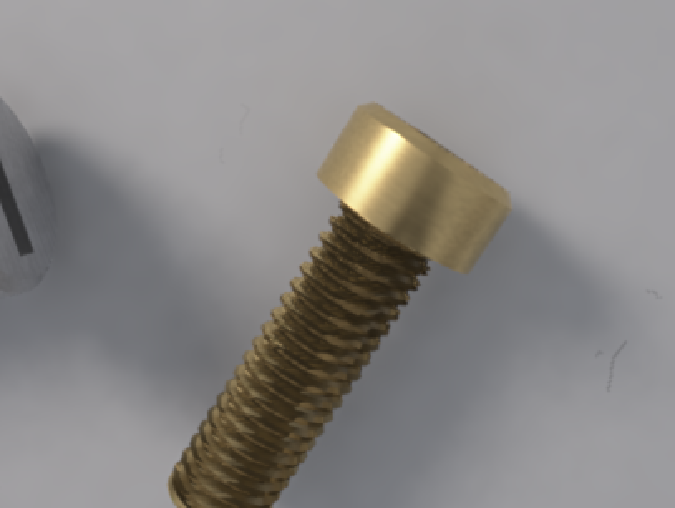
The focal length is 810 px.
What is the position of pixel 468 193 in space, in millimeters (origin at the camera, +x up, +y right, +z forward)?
(9, 20, 123)

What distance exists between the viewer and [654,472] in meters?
0.16

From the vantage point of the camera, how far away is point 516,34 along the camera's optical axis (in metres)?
0.15

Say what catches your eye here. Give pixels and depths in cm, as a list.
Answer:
- bolt (335,312): 13.4 cm

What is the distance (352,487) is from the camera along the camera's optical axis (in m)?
0.16

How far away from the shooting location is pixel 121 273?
162 millimetres

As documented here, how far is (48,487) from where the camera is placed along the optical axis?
6.72 inches

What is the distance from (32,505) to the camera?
17.2 cm

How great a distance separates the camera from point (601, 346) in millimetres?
154

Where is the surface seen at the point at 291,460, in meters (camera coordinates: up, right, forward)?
(-0.037, -0.008, 0.143)

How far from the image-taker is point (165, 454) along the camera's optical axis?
167 mm
